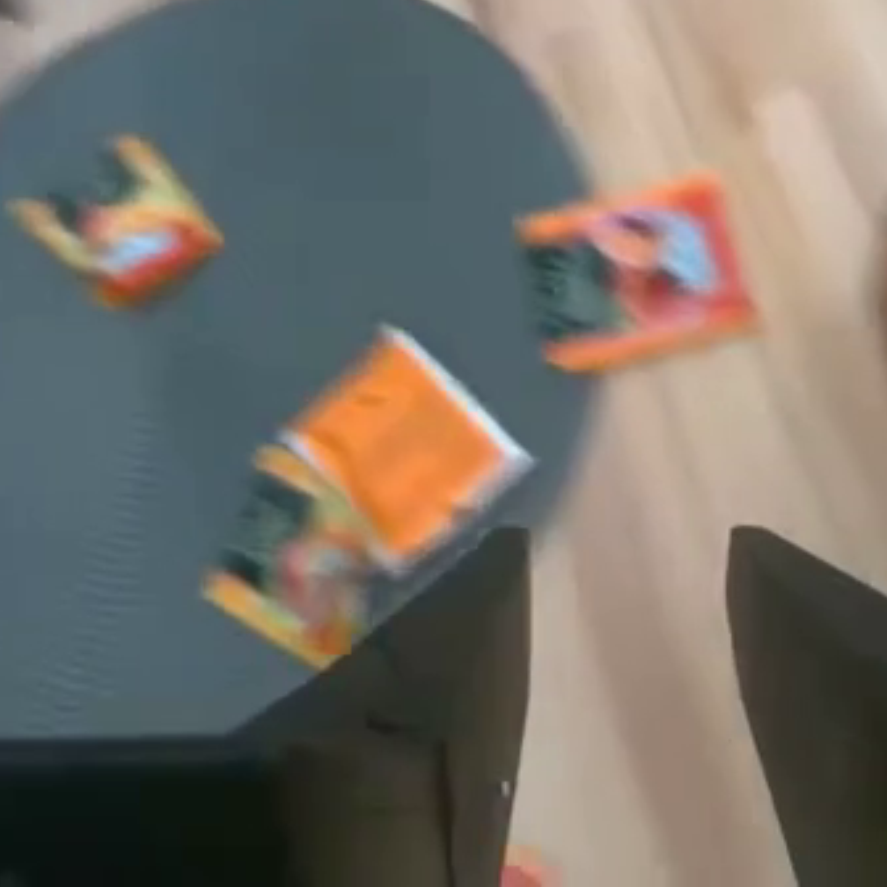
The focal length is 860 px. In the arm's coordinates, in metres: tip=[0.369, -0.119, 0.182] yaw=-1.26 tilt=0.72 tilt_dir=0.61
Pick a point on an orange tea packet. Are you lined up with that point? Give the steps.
Orange tea packet: at (399, 436)
Where the gripper would land if lowered vertically: (727, 647)
Error right in the image ≈ -0.117 m
Error up in the image ≈ 0.078 m
Image right, in the arm's axes = (cos(yaw), sin(yaw)) = (cos(-1.26), sin(-1.26)) = (0.306, -0.952)
Image up, in the arm's axes = (-sin(yaw), cos(yaw)) = (0.952, 0.306)
Move = error right × image right + error up × image up = -0.117 × (0.306, -0.952) + 0.078 × (0.952, 0.306) = (0.038, 0.135) m
Goal = tip + move = (0.369, -0.119) + (0.038, 0.135) = (0.407, 0.016) m
Length of the move = √(0.038² + 0.135²) = 0.140 m
Lined up (within 0.02 m)? 0.140 ≥ 0.02, so no
